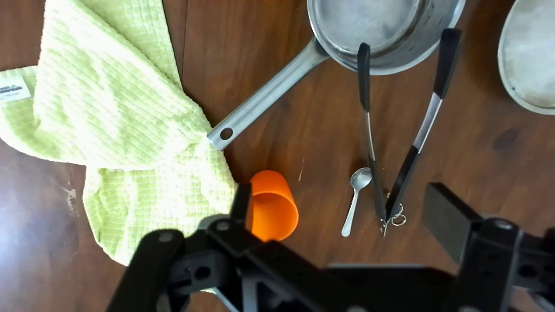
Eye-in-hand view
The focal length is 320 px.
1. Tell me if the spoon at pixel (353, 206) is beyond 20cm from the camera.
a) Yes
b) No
a) Yes
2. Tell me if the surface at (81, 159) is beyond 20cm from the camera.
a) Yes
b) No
a) Yes
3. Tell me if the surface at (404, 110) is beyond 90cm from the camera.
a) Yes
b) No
b) No
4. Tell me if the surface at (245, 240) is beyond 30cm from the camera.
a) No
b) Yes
a) No
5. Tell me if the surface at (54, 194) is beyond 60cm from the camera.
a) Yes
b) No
b) No
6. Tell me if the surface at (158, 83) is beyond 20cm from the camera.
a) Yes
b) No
a) Yes
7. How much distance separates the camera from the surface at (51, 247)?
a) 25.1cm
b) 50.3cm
b) 50.3cm
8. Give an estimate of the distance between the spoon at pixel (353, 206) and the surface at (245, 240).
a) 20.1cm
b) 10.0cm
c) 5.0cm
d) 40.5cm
d) 40.5cm
